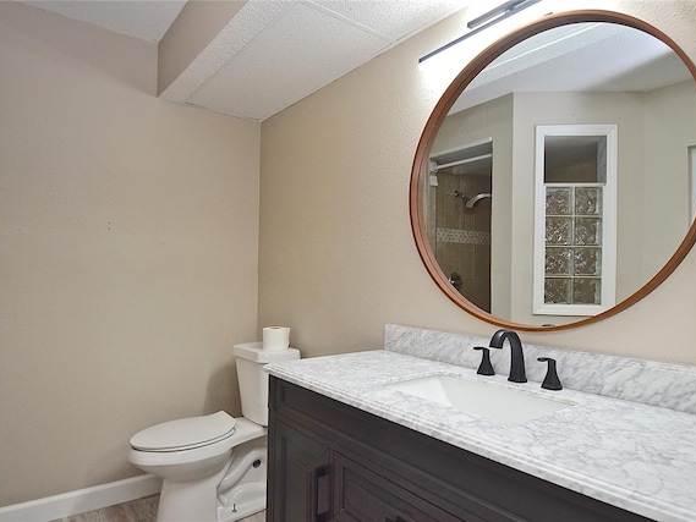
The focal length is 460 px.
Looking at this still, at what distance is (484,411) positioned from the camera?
4.31 ft

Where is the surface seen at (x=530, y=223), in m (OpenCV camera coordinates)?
(0.57, -0.12, 1.42)

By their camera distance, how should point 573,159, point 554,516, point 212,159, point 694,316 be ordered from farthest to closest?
point 212,159, point 573,159, point 694,316, point 554,516

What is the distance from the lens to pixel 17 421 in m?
2.08

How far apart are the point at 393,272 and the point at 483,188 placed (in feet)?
1.62

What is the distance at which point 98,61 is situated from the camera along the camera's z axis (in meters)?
2.32

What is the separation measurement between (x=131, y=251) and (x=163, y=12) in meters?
1.20

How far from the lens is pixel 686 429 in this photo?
2.96ft

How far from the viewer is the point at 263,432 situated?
2.28 metres

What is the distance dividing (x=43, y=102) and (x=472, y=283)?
2.15m

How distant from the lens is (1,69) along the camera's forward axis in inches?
81.3

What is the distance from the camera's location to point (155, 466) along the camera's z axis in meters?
1.86

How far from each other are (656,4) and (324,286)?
160 centimetres

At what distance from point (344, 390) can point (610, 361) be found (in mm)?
673

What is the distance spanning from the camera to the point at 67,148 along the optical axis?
222cm

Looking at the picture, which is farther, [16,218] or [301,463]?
[16,218]

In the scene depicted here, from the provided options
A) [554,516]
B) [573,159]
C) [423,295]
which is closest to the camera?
[554,516]

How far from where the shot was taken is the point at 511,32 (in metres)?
1.42

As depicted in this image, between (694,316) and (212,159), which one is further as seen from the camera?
(212,159)

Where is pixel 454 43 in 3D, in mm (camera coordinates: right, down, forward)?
(354, -725, 1520)

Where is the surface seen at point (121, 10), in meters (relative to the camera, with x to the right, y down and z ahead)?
(-1.10, -1.21, 2.19)

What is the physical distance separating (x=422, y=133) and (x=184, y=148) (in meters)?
1.48

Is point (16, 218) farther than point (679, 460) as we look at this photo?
Yes
